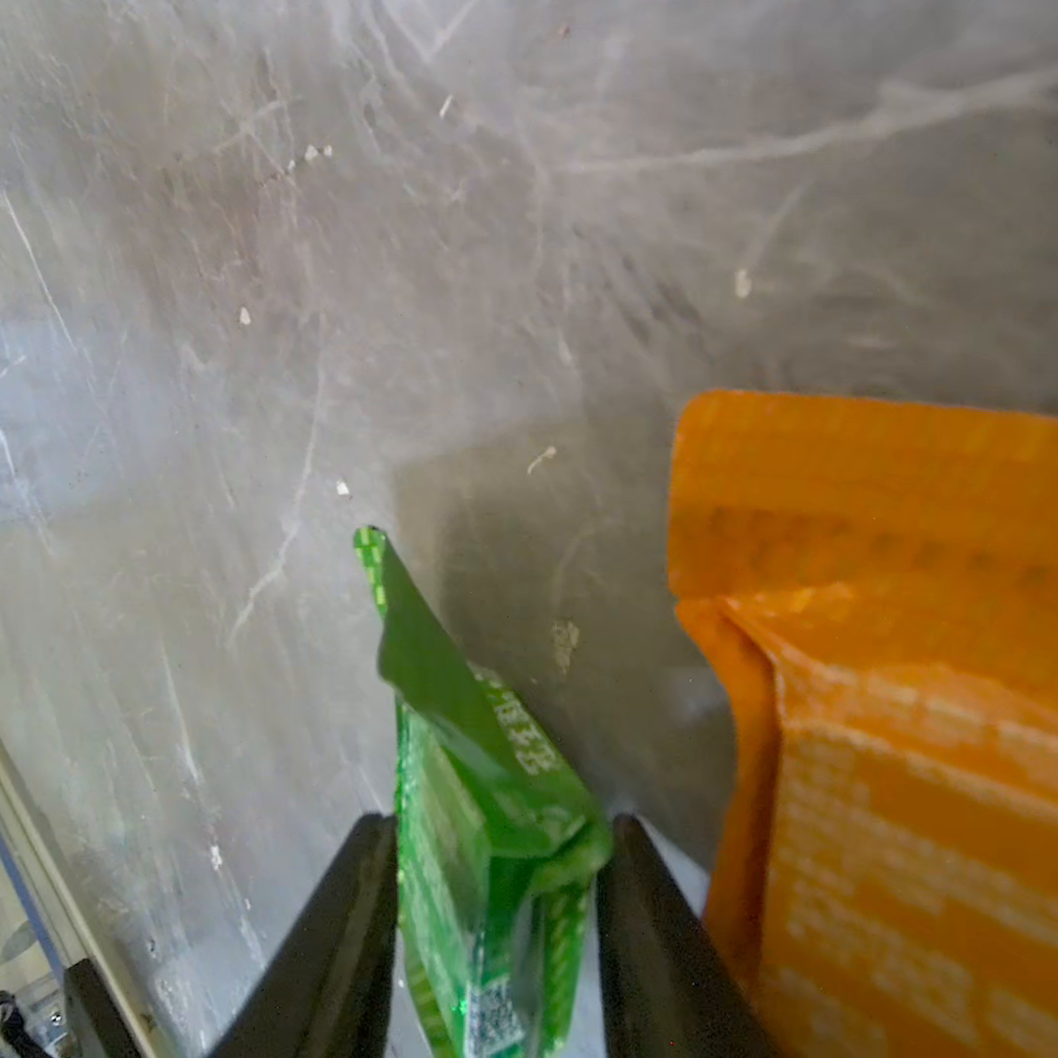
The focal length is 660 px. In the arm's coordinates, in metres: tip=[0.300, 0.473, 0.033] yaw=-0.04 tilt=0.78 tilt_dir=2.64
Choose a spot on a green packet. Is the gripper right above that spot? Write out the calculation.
Green packet: pixel (507, 844)
Spot straight below the gripper: (484, 850)
Offset right in the picture ≈ 0.014 m
Offset up in the picture ≈ 0.013 m
Picture right, in the arm's axes = (cos(yaw), sin(yaw)) = (cos(-0.04), sin(-0.04)) = (0.999, -0.040)
Picture up, in the arm's axes = (-sin(yaw), cos(yaw)) = (0.040, 0.999)
Move = offset right × picture right + offset up × picture up = 0.014 × (0.999, -0.040) + 0.013 × (0.040, 0.999) = (0.015, 0.012) m
Goal = tip + move = (0.300, 0.473) + (0.015, 0.012) = (0.315, 0.485) m
Length of the move = √(0.015² + 0.012²) = 0.019 m
Lined up (within 0.02 m)? 0.019 < 0.02, so yes
